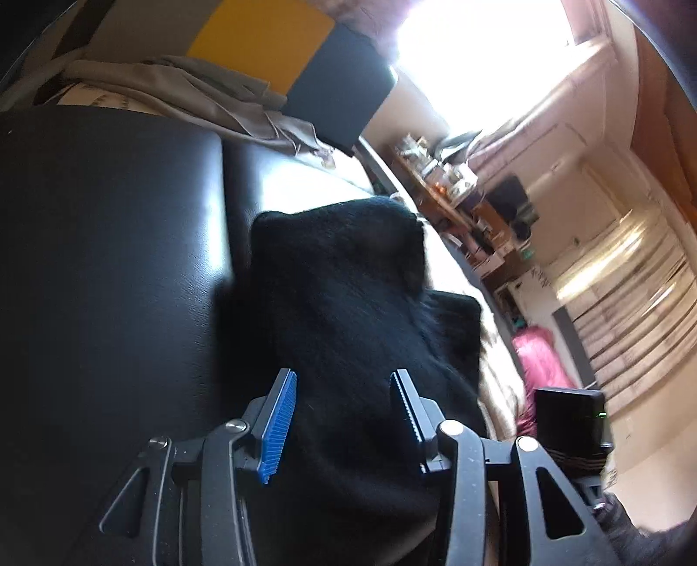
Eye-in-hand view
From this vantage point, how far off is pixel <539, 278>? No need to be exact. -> 8 ft
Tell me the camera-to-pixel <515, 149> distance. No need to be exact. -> 4 ft
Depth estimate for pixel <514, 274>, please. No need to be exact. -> 8 ft
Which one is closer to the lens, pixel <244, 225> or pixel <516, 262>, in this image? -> Pixel <244, 225>
